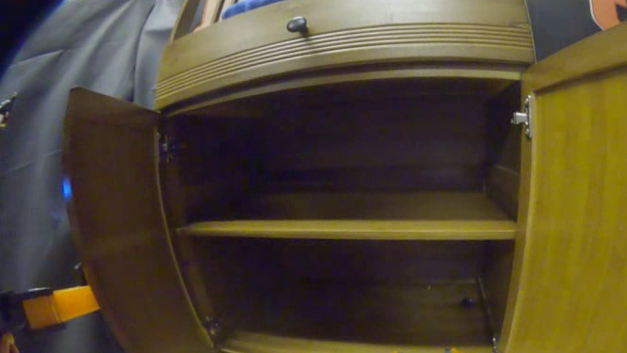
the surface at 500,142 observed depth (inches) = 16.5
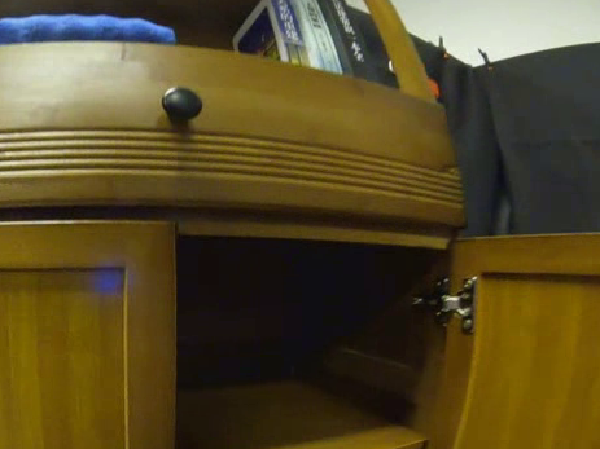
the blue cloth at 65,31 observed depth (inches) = 10.1
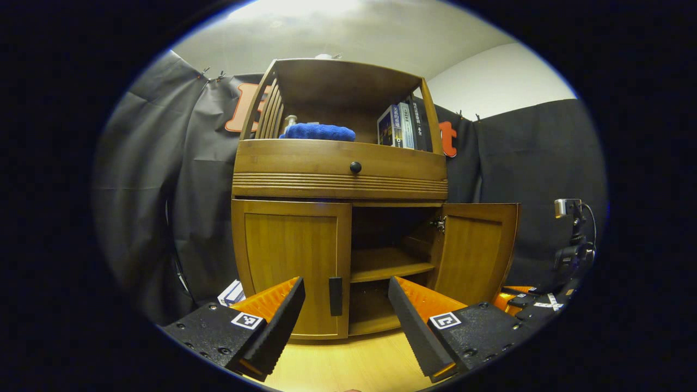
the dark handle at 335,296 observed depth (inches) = 13.5
